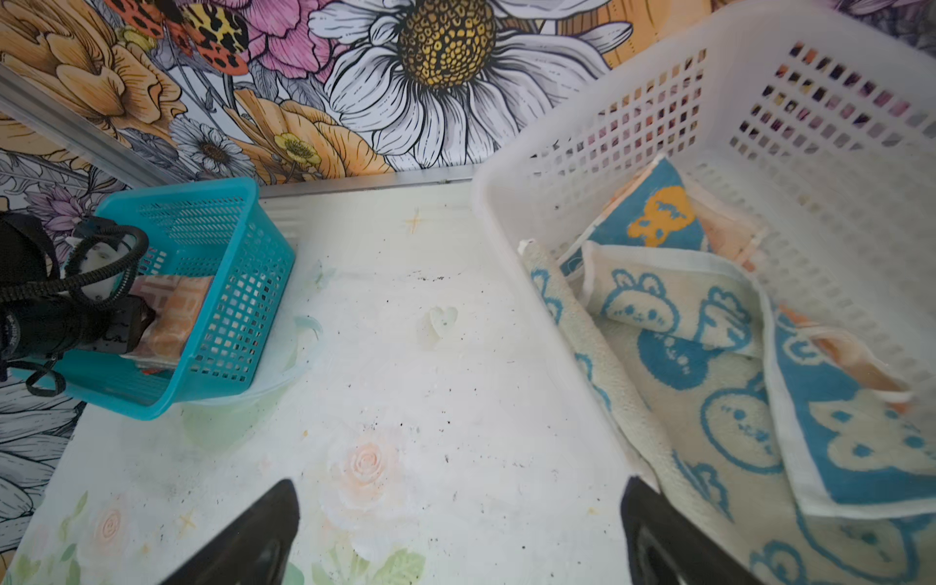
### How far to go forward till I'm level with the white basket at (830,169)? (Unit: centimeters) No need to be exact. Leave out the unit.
19

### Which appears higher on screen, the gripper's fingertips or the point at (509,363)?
the point at (509,363)

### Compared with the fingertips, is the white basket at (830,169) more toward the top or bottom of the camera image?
top

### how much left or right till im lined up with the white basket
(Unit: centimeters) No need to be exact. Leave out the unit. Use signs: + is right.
+28

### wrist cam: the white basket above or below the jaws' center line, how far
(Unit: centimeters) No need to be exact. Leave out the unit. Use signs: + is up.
+6

